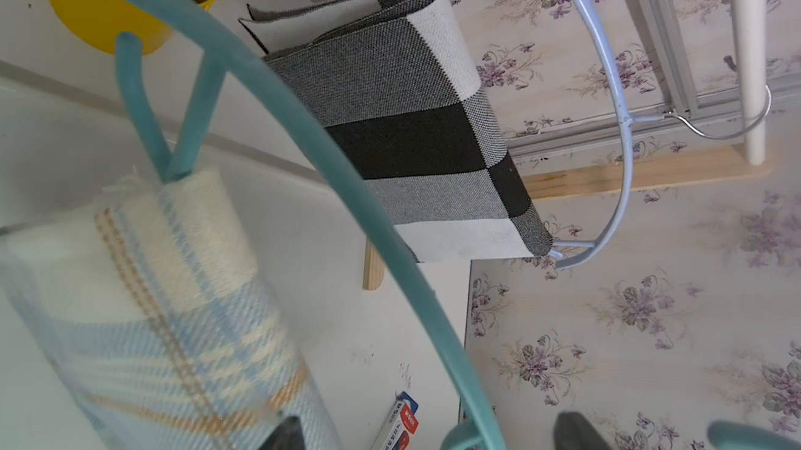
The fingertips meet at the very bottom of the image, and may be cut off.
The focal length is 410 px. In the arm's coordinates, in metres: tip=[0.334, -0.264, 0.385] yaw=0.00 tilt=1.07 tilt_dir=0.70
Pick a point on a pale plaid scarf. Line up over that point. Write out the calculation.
Pale plaid scarf: pixel (162, 322)
Spot straight below the gripper: (227, 371)
Error right in the picture ≈ -0.017 m
Error up in the picture ≈ 0.017 m
Picture right, in the arm's axes = (cos(yaw), sin(yaw)) = (cos(0.00), sin(0.00)) = (1.000, 0.000)
Picture up, in the arm's axes = (-sin(yaw), cos(yaw)) = (0.000, 1.000)
Move = error right × picture right + error up × picture up = -0.017 × (1.000, 0.000) + 0.017 × (0.000, 1.000) = (-0.017, 0.017) m
Goal = tip + move = (0.334, -0.264) + (-0.017, 0.017) = (0.317, -0.247) m
Distance to move = √((-0.017)² + 0.017²) = 0.024 m
Lined up to begin with (within 0.02 m)? 0.024 ≥ 0.02, so no
